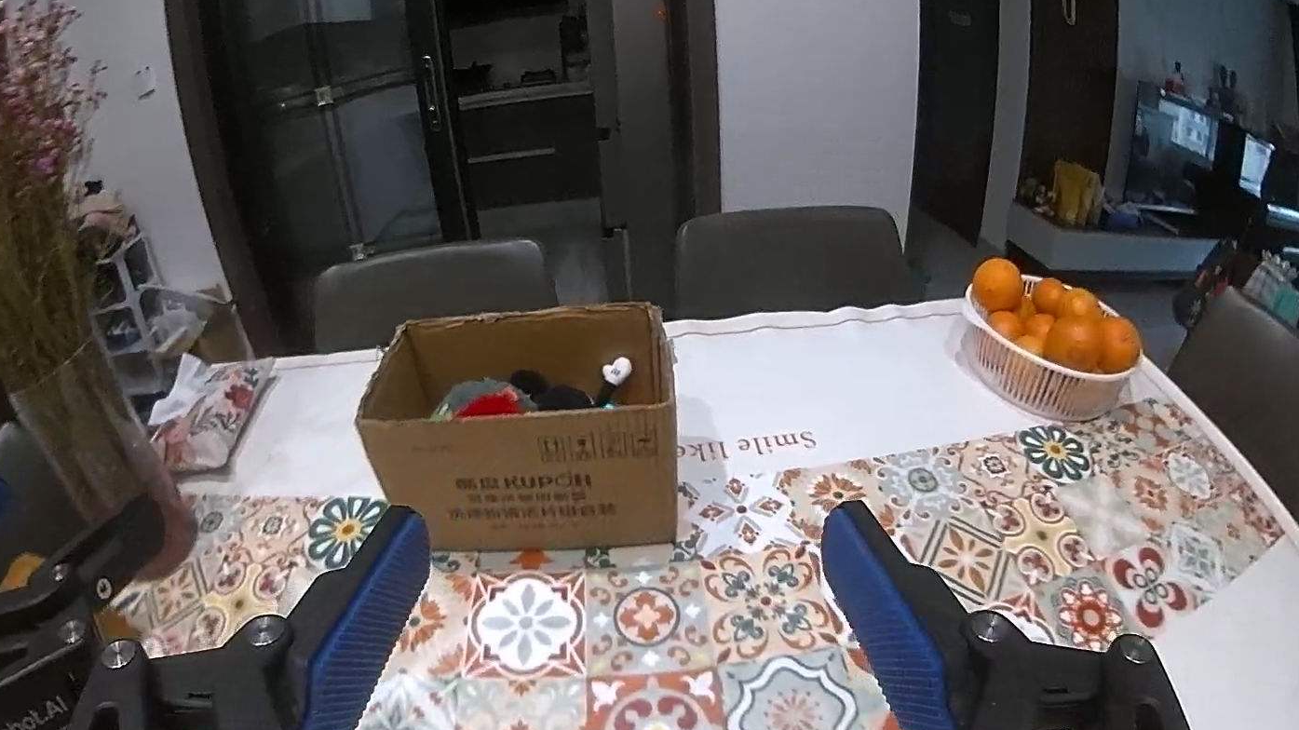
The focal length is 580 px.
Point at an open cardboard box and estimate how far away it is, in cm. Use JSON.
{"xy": [522, 467], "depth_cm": 39.9}
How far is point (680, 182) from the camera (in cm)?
165.4
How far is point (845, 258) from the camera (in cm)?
81.0
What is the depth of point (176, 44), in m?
1.11
